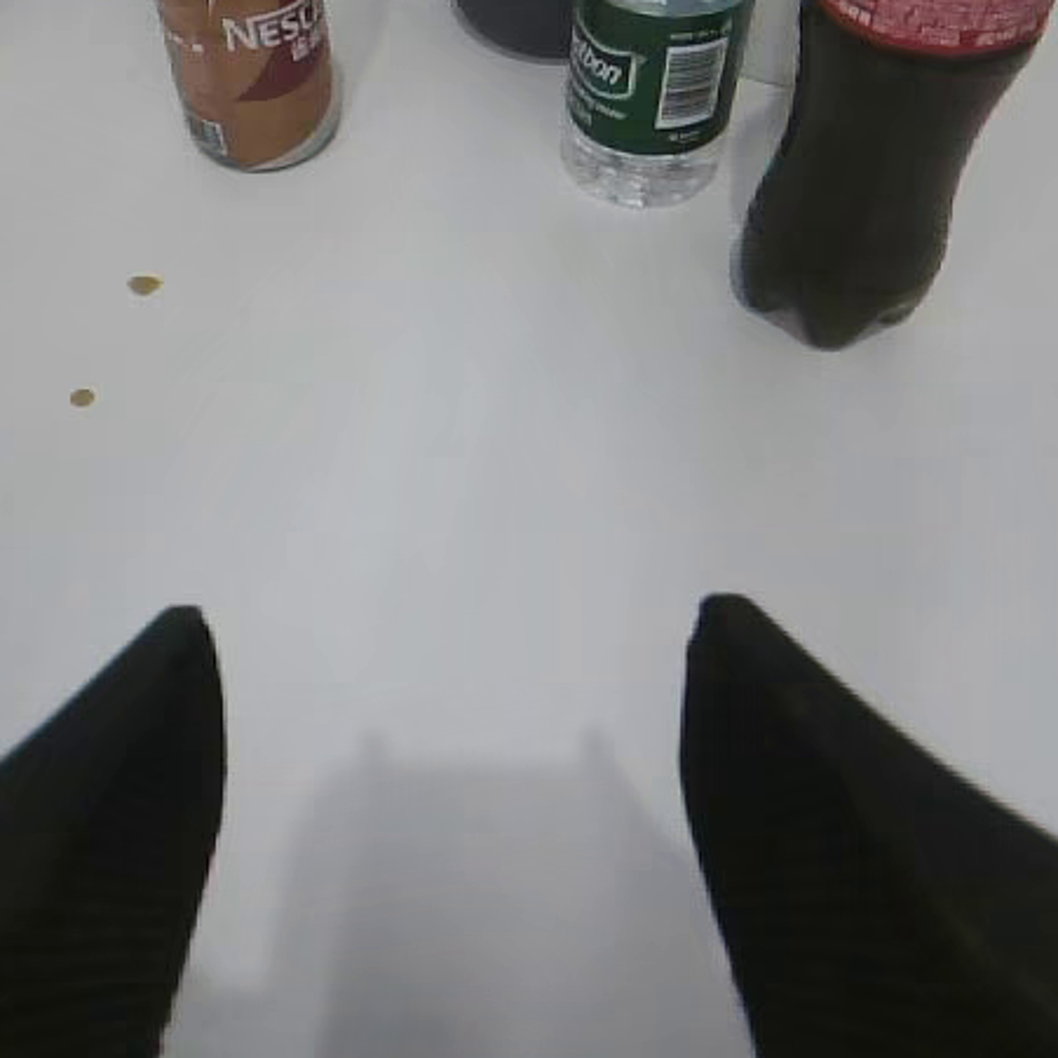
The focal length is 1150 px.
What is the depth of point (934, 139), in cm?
29.1
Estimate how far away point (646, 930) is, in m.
0.255
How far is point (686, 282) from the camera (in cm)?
37.7
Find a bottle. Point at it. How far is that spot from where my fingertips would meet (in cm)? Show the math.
Where the fingertips would meet: at (458, 693), depth ≈ 12.1 cm
Bottle: at (665, 1), depth ≈ 33.5 cm
Forward = object depth - fingertip depth = 33.5 - 12.1 = 21.4 cm
Right of the fingertips ≈ 5.8 cm
Down from the fingertips ≈ -15.6 cm
Distance = sqrt(forward^2 + right^2 + down^2) = sqrt(21.4^2 + 5.8^2 + (-15.6)^2) = 27.1 cm
